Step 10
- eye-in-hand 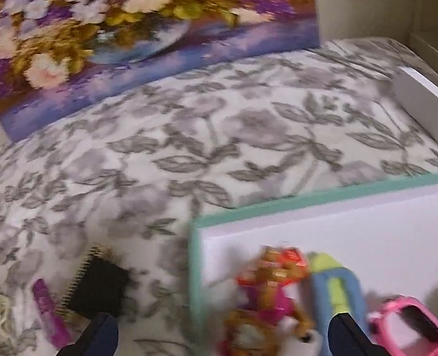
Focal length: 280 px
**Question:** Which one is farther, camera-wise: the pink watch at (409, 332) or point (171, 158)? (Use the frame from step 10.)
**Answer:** point (171, 158)

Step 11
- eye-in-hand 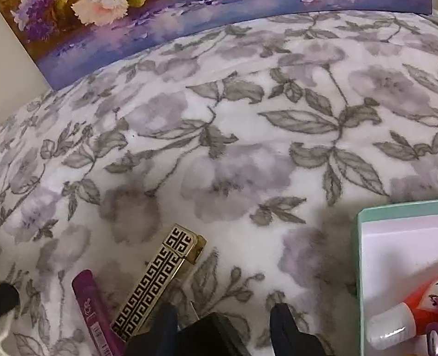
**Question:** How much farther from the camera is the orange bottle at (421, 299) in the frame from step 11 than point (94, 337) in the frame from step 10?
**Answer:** 2.7 cm

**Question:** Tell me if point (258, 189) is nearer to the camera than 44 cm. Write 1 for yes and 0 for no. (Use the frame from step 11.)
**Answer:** 1

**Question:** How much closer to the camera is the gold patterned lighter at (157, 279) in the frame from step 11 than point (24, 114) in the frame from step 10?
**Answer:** 27.4 cm

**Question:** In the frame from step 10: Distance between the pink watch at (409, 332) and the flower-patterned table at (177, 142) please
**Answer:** approx. 30.0 cm

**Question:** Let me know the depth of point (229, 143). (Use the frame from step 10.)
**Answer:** approx. 31.0 cm

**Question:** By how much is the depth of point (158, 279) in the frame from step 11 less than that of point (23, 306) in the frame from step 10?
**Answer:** 7.6 cm

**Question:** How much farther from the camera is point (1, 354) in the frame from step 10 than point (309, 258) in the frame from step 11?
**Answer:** 4.6 cm

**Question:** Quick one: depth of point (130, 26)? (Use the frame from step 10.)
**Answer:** approx. 37.6 cm

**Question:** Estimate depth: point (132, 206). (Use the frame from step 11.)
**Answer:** approx. 21.3 cm

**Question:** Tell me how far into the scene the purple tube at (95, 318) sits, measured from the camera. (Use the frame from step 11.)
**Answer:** approx. 15.9 cm

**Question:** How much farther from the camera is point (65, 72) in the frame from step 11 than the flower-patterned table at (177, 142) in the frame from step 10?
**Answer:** 6.1 cm

